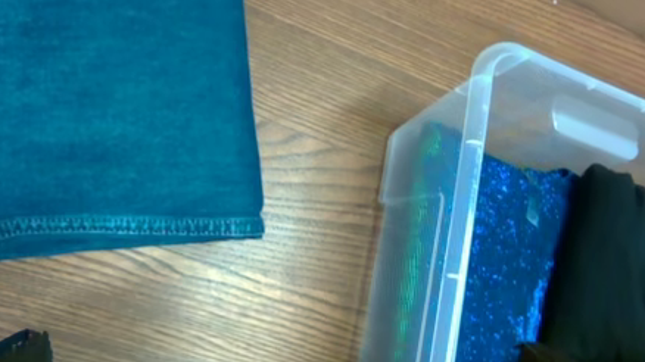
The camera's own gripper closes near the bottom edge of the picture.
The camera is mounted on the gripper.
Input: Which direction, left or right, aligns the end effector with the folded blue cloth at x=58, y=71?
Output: Left.
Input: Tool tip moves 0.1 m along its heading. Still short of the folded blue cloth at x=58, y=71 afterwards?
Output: Yes.
